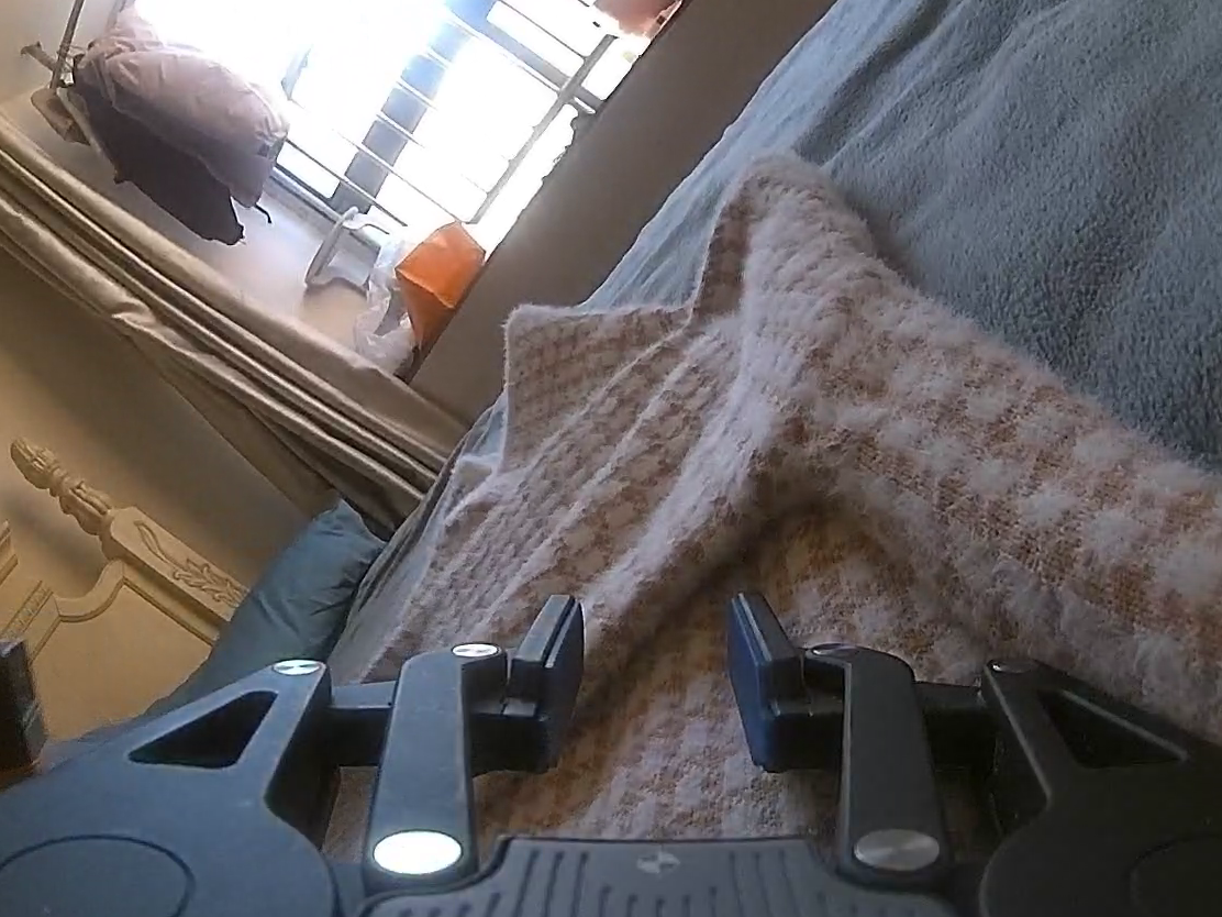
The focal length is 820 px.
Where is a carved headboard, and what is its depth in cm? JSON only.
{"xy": [119, 620], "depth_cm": 133.2}
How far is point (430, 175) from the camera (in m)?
2.27
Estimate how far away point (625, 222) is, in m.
1.52
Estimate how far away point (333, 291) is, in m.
2.26
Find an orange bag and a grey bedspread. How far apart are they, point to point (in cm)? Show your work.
Orange bag: at (436, 273), depth: about 174.9 cm
Grey bedspread: at (1188, 95), depth: about 12.6 cm
Gap in the image plane: about 66.0 cm
Depth gap = 174.9 - 12.6 = 162.3 cm
Straight-line distance = sqrt(gap in the image plane^2 + depth gap^2) = sqrt(66.0^2 + 162.3^2) = 175.2 cm
